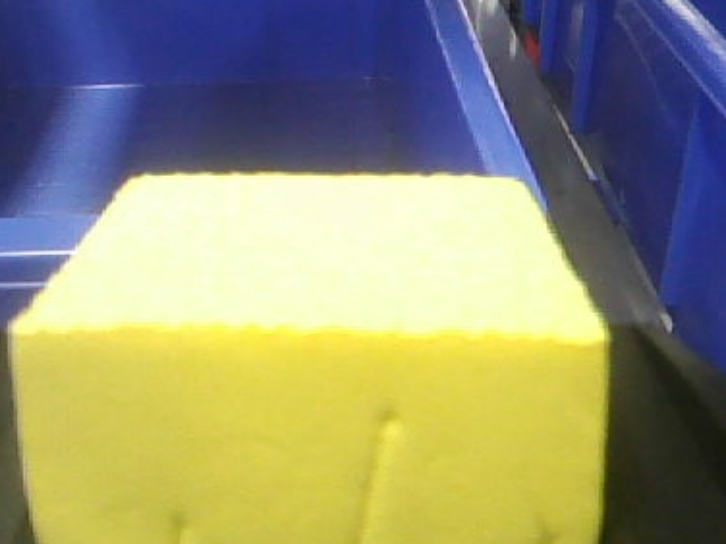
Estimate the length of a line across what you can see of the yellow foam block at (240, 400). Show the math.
Physical size: about 4.7 cm
Edge pixels: (16, 400), (607, 400)
Apparent size = 607 - 16 = 591 px
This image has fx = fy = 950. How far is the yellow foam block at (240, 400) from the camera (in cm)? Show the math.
Distance = focal length * physical size / apparent size = 950 * 4.7 / 591 = 7.6 cm
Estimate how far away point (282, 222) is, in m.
0.089
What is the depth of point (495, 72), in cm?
82.0
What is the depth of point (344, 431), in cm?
7.5
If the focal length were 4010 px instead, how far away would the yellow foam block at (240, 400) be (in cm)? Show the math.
Distance = focal length * physical size / apparent size = 4010 * 4.7 / 591 = 31.9 cm
